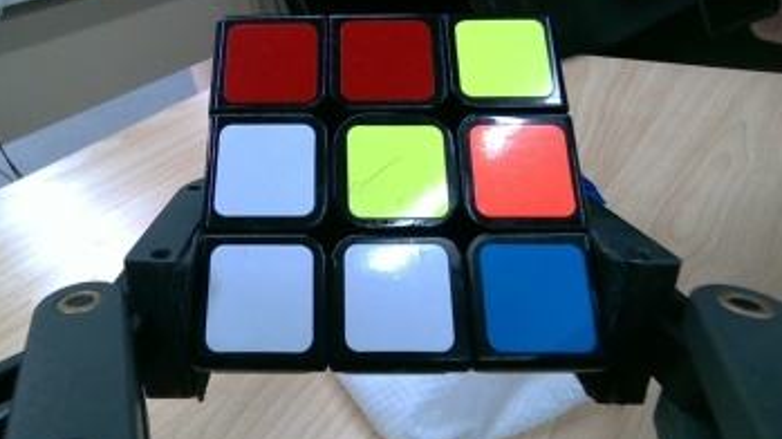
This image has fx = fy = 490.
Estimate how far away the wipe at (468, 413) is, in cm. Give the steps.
True size ≈ 7.9 cm
Edge pixels: (364, 413), (565, 413)
Size in pixels = 565 - 364 = 201 px
Depth = focal length · true size / size in pixels = 490 · 7.9 / 201 = 19.3 cm
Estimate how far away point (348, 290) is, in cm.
7.4
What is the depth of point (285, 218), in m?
0.08
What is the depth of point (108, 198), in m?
0.39
